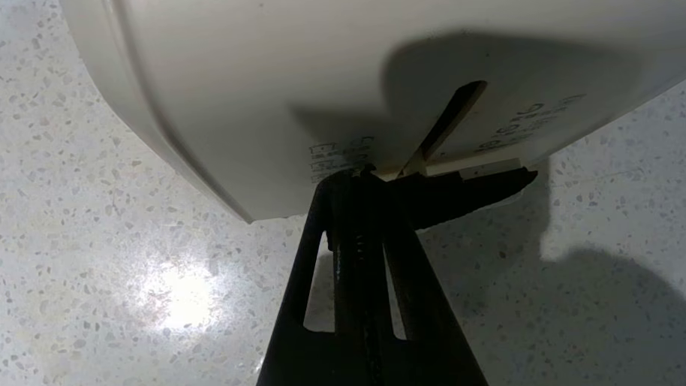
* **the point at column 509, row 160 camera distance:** 138 millimetres.
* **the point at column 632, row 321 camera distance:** 236 millimetres.
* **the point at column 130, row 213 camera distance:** 221 millimetres.
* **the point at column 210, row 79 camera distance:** 71 millimetres.
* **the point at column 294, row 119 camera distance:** 83 millimetres.
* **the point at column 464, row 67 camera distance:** 78 millimetres.
